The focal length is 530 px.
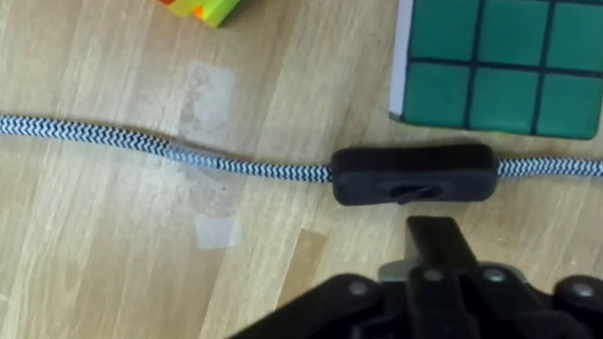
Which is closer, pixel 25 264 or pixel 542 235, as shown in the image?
pixel 542 235

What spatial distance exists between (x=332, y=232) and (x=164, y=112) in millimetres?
80

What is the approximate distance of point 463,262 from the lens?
13.5cm

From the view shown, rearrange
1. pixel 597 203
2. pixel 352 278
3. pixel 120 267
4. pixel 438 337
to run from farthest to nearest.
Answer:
pixel 120 267 → pixel 597 203 → pixel 352 278 → pixel 438 337

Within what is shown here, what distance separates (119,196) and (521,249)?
0.160 meters

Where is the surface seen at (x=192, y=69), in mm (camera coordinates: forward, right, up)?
(208, -41, 38)

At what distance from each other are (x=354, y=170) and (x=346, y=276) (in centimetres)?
6.8

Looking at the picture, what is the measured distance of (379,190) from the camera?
185 mm

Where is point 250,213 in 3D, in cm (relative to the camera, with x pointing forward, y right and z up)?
(21.2, -2.0, -1.7)

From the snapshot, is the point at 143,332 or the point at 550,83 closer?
the point at 550,83

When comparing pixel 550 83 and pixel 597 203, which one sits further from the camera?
pixel 597 203

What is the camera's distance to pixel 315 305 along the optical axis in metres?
0.113

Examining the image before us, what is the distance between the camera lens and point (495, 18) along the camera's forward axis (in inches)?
5.59

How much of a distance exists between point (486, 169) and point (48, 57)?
16.9cm

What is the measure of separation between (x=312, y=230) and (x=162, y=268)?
0.062m

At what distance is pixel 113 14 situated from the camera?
20.9 cm

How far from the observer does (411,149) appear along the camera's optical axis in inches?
7.48

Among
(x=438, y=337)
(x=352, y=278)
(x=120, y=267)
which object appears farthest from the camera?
(x=120, y=267)

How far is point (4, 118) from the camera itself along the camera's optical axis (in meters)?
0.209

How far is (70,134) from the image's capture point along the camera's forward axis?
0.670 feet

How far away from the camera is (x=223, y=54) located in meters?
0.207

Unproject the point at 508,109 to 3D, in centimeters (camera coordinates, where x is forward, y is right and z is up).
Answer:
(14.4, 5.7, 1.7)
